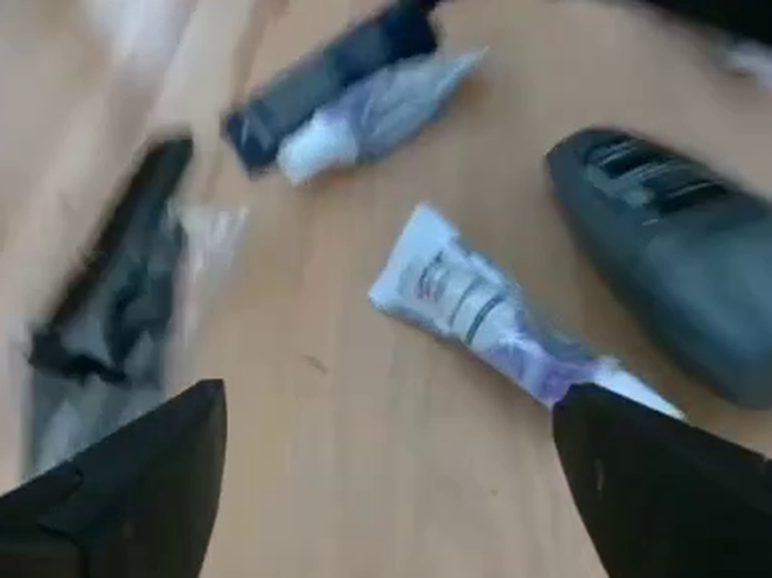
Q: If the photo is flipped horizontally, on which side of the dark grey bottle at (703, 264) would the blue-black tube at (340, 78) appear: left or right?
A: Right.
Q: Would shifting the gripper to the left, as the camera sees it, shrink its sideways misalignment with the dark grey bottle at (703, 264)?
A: No.
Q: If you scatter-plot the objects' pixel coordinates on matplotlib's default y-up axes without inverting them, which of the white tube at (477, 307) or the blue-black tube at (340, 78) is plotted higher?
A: The white tube.
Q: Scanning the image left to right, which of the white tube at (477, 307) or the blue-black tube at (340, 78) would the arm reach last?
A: The white tube.
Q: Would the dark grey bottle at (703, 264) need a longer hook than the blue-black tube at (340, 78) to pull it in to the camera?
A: No.
